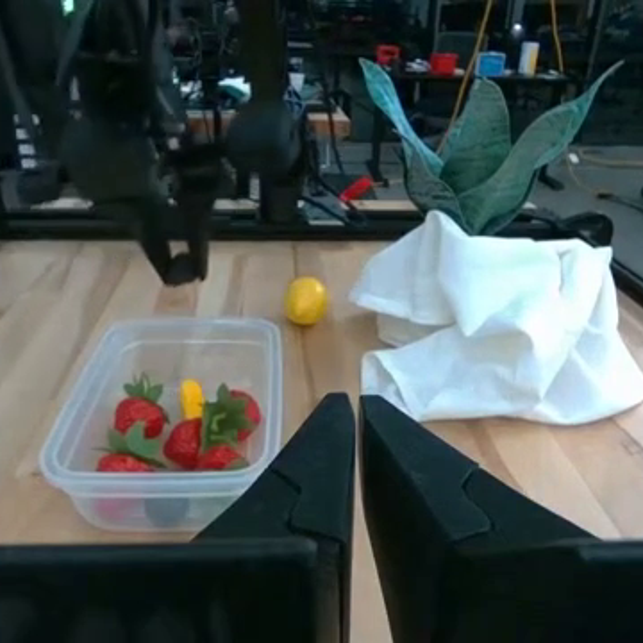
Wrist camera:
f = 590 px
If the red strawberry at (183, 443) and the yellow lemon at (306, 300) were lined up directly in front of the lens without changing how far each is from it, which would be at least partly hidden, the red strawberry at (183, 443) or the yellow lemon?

the yellow lemon

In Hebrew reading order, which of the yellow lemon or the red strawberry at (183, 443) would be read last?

the red strawberry

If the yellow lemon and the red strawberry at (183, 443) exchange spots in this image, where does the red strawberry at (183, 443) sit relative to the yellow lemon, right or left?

right

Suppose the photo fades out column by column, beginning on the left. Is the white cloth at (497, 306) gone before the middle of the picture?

no

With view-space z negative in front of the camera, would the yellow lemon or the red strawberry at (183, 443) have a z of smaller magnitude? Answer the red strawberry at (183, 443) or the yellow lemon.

the red strawberry

